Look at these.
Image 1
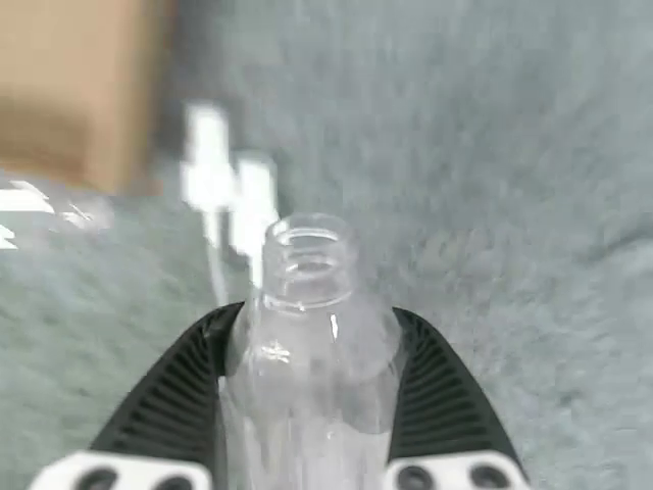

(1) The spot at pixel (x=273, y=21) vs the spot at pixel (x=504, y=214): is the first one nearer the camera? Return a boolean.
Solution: True
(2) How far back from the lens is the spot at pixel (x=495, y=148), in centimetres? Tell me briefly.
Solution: The spot at pixel (x=495, y=148) sits about 23.0 centimetres away.
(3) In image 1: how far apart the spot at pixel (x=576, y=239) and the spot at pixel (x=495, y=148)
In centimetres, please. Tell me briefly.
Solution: Roughly 7.0 centimetres in a straight line.
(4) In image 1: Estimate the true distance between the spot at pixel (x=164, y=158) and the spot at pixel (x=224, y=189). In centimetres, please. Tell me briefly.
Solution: Estimated: 3.0 centimetres.
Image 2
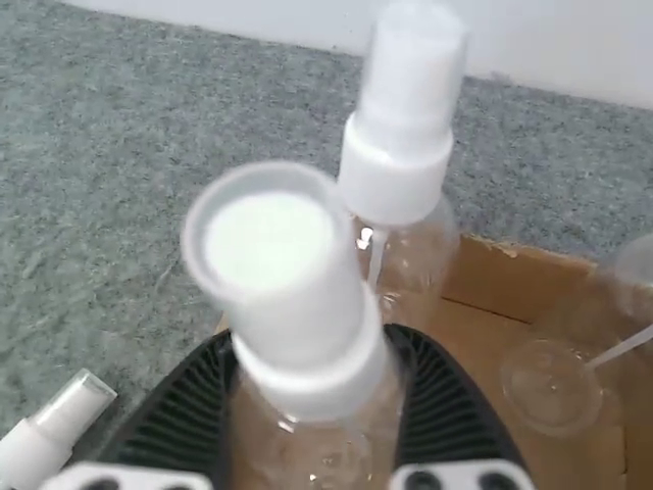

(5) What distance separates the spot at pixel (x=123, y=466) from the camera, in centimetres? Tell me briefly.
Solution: I'd say 8.1 centimetres.
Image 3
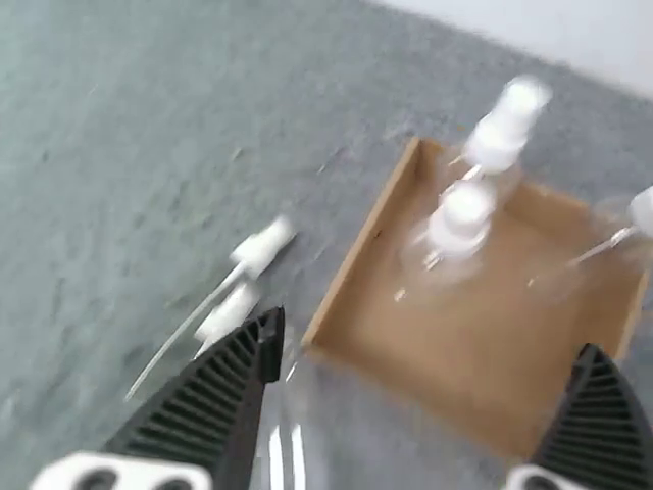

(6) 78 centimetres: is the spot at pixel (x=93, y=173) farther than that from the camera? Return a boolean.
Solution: False
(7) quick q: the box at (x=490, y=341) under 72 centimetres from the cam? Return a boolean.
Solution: True
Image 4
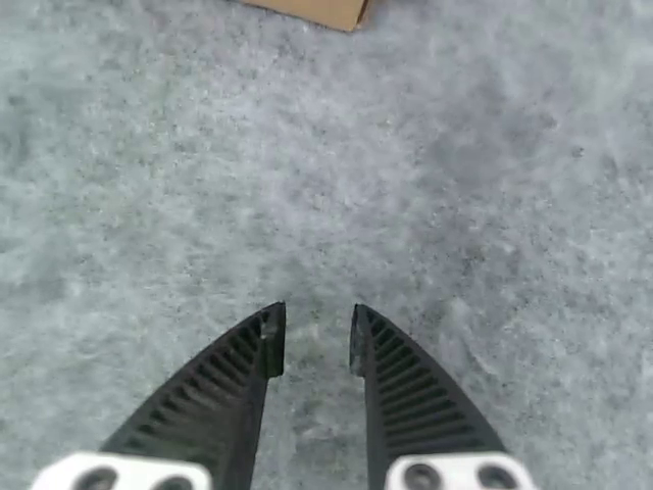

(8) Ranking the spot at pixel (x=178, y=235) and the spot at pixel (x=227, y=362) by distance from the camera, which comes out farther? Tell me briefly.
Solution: The spot at pixel (x=178, y=235) is the farther one.
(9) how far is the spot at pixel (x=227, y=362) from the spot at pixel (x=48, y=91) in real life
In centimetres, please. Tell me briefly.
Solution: Best guess: 10.6 centimetres.
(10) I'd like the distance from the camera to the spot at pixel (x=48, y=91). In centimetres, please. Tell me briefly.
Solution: It's about 14.4 centimetres away.
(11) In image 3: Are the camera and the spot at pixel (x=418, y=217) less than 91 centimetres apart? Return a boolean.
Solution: True
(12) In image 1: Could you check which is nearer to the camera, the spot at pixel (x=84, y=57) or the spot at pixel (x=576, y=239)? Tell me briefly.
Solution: The spot at pixel (x=84, y=57) is closer to the camera.
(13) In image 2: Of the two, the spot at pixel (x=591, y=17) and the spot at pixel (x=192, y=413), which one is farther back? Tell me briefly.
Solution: Probably the spot at pixel (x=591, y=17).
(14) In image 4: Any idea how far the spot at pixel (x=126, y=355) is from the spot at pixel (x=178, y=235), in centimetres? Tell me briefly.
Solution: That's roughly 3.8 centimetres.
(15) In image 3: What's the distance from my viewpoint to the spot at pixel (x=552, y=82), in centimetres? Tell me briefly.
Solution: Estimated at 47.4 centimetres.
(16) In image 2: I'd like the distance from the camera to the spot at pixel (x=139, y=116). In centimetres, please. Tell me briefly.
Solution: Its depth is about 31.6 centimetres.
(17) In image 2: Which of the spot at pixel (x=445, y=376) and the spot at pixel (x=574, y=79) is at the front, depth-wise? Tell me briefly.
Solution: The spot at pixel (x=445, y=376).
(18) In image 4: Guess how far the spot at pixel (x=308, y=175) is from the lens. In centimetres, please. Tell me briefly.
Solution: Roughly 15.0 centimetres.
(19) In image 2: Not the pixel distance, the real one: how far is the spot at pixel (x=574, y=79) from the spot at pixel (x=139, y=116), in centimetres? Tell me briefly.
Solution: About 31.1 centimetres.
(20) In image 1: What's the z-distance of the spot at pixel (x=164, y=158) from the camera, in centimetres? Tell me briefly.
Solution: The spot at pixel (x=164, y=158) sits about 21.2 centimetres away.
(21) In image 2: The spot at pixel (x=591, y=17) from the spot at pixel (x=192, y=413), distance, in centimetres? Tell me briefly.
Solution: Estimated: 33.8 centimetres.
